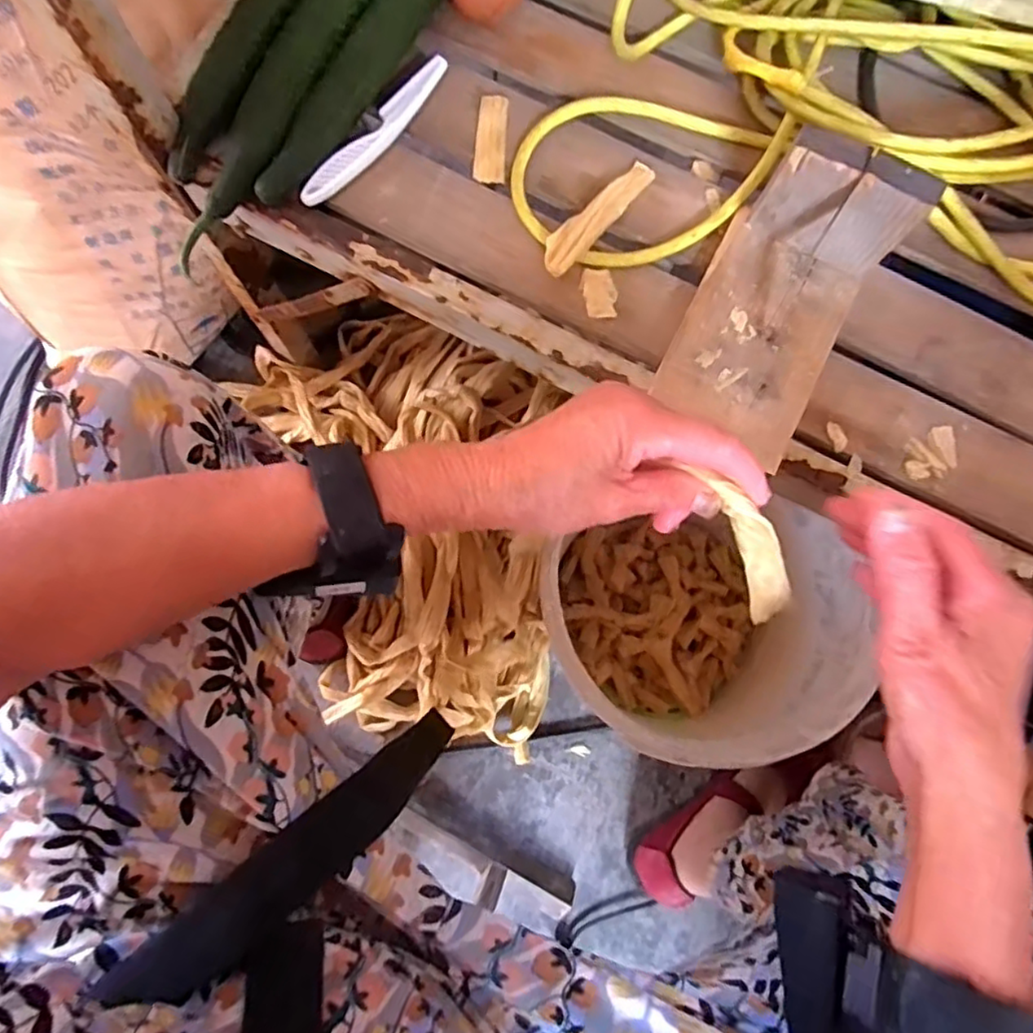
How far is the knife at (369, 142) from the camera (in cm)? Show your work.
Edges: (304, 206), (448, 65)
Physical size parallel to the image plane ≈ 13.1 cm
Size in the image = √((448 - 304)² + (206 - 65)²) = 202 px
Focal length ≈ 640 px
Distance = focal length · physical size / size in the image = 640 · 13.1 / 202 = 41.5 cm
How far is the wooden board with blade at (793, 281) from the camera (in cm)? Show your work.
Edges: (869, 150), (710, 420)
Physical size parallel to the image plane ≈ 17.6 cm
Size in the image = √((869 - 710)² + (420 - 150)²) = 313 px
Distance = focal length · physical size / size in the image = 640 · 17.6 / 313 = 36.0 cm
